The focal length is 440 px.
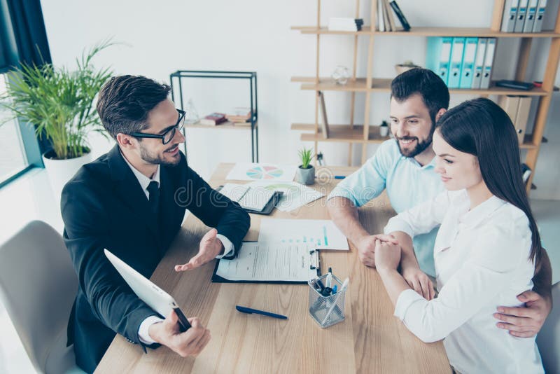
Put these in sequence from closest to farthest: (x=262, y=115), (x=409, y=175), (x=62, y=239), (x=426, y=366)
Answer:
(x=426, y=366) < (x=62, y=239) < (x=409, y=175) < (x=262, y=115)

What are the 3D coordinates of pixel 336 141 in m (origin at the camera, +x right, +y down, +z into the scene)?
(0.43, -0.35, 3.40)

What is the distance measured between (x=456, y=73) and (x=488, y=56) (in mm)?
237

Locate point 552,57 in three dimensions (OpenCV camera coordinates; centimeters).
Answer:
(194, -92, 316)

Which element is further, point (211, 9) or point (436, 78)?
point (211, 9)

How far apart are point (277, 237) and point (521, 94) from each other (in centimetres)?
256

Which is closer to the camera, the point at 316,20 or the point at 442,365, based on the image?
the point at 442,365

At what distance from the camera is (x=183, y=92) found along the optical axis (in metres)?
3.78

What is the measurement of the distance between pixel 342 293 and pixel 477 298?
328 millimetres

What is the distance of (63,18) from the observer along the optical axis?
3.66m

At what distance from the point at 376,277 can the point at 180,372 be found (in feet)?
2.12

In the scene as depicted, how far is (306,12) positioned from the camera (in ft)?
11.2

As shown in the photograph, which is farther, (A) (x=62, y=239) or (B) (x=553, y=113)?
(B) (x=553, y=113)

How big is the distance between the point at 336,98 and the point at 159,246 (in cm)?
247

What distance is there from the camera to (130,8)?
3561 mm

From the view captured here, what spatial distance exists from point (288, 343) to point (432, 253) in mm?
814

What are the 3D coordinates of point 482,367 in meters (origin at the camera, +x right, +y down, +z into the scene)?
(0.56, 0.50, 1.22)

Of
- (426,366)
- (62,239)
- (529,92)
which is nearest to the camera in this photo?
(426,366)

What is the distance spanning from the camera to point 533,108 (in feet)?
11.4

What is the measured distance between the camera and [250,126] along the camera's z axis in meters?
3.53

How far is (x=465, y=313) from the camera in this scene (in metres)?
1.09

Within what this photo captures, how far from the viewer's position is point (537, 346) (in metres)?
1.31

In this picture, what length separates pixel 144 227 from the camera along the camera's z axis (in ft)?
4.83
